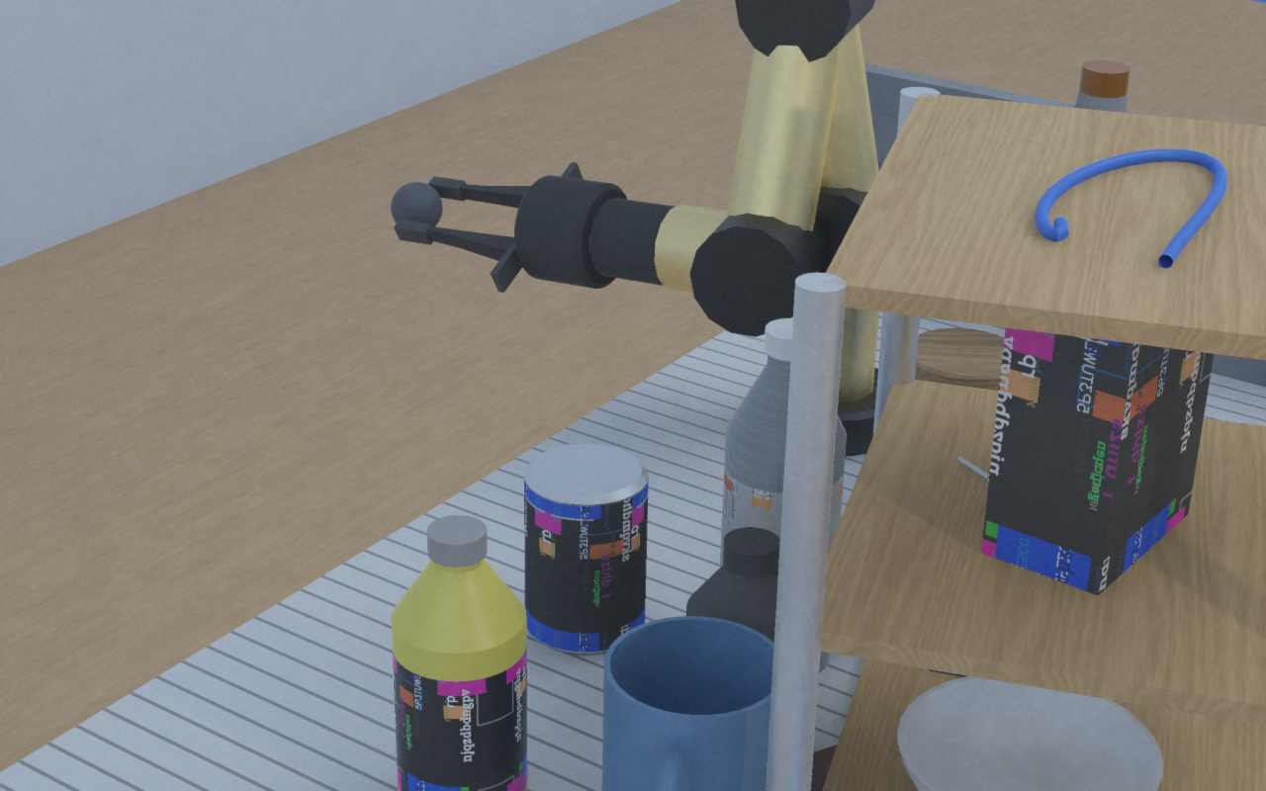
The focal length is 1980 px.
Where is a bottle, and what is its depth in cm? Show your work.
Pixel: (460, 669)
Opposite edges: (393, 653), (526, 653)
Span in the image = 526 - 393 = 133 px
Physical span ≈ 6.7 cm
Depth = focal length × physical span / span in the image = 1980 × 6.7 / 133 = 99.7 cm
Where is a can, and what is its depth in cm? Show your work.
Pixel: (585, 547)
Opposite edges: (586, 444), (586, 655)
Span in the image = 655 - 444 = 211 px
Physical span ≈ 12.6 cm
Depth = focal length × physical span / span in the image = 1980 × 12.6 / 211 = 118.2 cm
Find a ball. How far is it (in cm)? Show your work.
Pixel: (416, 204)
Opposite edges: (392, 201), (441, 205)
Span in the image = √((441 - 392)² + (205 - 201)²) = 49 px
Physical span ≈ 3.7 cm
Depth = focal length × physical span / span in the image = 1980 × 3.7 / 49 = 149.5 cm
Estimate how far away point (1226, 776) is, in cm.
108.3
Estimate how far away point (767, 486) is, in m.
1.118
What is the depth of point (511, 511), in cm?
135.5
